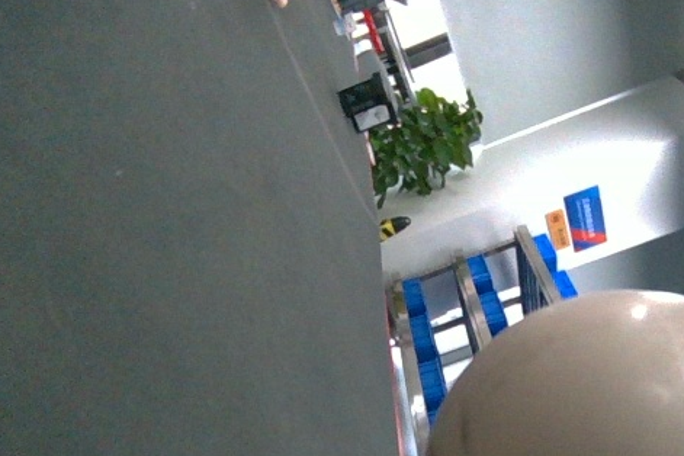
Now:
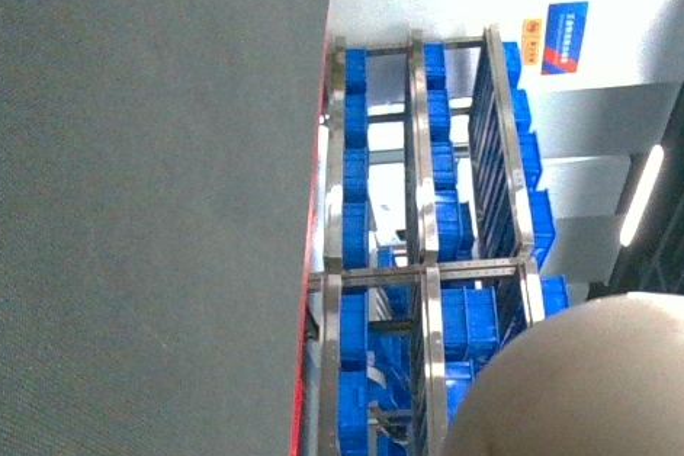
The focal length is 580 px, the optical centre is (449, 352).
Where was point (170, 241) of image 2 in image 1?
out of view
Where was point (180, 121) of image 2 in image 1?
[303, 447]
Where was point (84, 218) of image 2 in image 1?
out of view
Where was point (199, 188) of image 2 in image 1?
out of view
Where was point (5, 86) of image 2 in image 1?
out of view
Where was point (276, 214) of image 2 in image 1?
out of view
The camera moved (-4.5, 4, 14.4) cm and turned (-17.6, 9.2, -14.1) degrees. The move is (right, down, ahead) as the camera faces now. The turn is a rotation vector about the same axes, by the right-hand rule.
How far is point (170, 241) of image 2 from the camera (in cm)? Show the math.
Match in image 1: out of view, so can't triangulate
Depth by eye ≈ 40.1 cm
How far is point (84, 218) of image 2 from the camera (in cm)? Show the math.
Match in image 1: out of view, so can't triangulate
Depth by eye ≈ 30.6 cm
